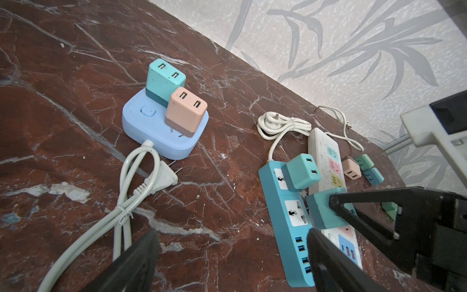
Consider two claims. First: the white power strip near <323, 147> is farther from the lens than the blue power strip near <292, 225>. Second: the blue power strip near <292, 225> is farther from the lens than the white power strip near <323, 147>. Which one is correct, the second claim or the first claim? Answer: the first claim
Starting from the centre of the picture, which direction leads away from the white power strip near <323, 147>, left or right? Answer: left
